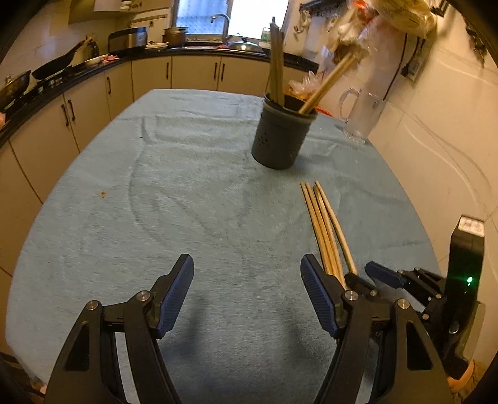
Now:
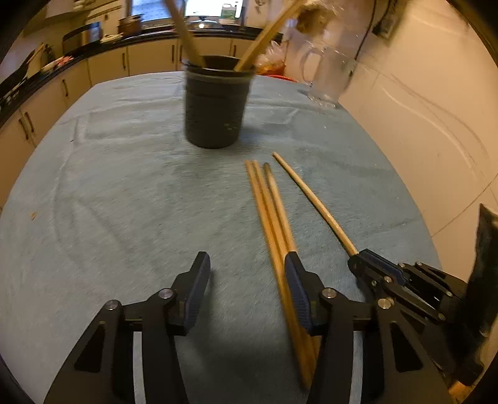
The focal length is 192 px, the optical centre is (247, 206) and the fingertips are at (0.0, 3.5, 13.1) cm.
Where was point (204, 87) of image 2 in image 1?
[280, 122]
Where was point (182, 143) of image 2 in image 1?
[252, 160]
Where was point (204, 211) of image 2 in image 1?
[273, 214]
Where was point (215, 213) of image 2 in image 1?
[281, 217]
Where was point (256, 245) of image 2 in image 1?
[310, 243]
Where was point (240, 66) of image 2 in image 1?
[303, 108]
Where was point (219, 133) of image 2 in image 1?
[282, 158]
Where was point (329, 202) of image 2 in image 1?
[358, 220]
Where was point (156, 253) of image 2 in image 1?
[238, 240]
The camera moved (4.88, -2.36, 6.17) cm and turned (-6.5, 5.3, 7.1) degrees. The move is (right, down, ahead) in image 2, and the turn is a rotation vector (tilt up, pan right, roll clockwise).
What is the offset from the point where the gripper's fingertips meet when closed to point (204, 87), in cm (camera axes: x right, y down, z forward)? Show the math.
Match in image 1: (280, 122)
Lens distortion: too large to triangulate
Estimated depth ~ 15.8 cm
Right of the camera ~ -4.3 cm
Down from the camera ~ -11.7 cm
From the fingertips = (right, down, depth) - fingertips = (-4.3, -11.7, 15.8) - (0.0, 3.5, 13.1) = (-4.3, -15.2, 2.7) cm
If I closed now, would that point be between the fingertips? no
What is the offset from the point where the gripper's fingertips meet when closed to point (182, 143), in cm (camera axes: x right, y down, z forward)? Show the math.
Match in image 1: (252, 160)
Lens distortion: too large to triangulate
Estimated depth ~ 22.0 cm
Right of the camera ~ -8.1 cm
Down from the camera ~ -7.9 cm
From the fingertips = (right, down, depth) - fingertips = (-8.1, -7.9, 22.0) - (0.0, 3.5, 13.1) = (-8.1, -11.4, 8.9) cm
If I closed now, would that point be between the fingertips? no
